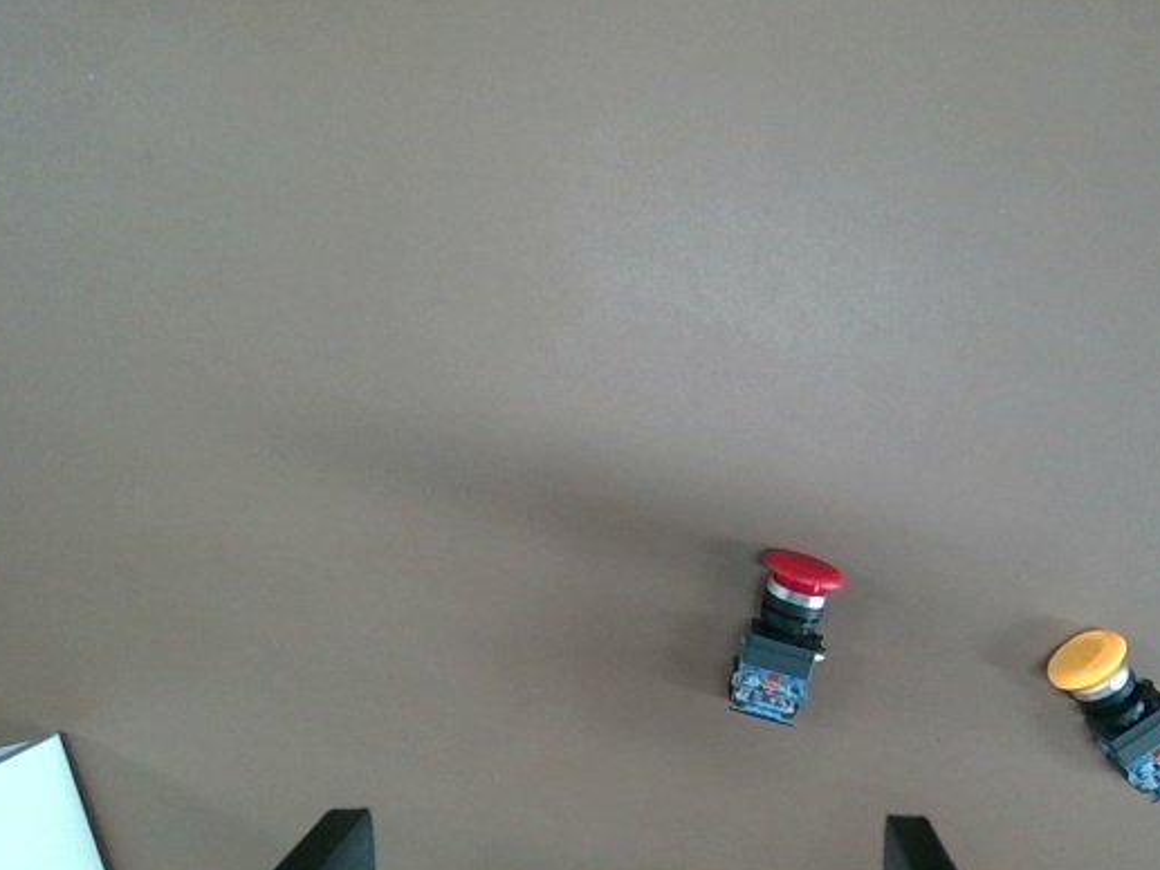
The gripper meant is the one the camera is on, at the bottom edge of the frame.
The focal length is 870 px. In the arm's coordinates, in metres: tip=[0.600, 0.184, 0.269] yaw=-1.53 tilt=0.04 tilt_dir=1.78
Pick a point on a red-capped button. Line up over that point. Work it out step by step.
Red-capped button: pixel (802, 572)
Where the gripper would land: (691, 574)
Gap right in the picture ≈ 0.052 m
Gap up in the picture ≈ 0.005 m
Picture right, in the arm's axes = (cos(yaw), sin(yaw)) = (cos(-1.53), sin(-1.53)) = (0.041, -0.999)
Picture up, in the arm's axes = (-sin(yaw), cos(yaw)) = (0.999, 0.041)
Move = gap right × picture right + gap up × picture up = 0.052 × (0.041, -0.999) + 0.005 × (0.999, 0.041) = (0.007, -0.052) m
Goal = tip + move = (0.600, 0.184) + (0.007, -0.052) = (0.607, 0.132) m
Distance to move = √(0.007² + (-0.052)²) = 0.052 m
Lined up before moving (within 0.02 m)? 0.052 ≥ 0.02, so no
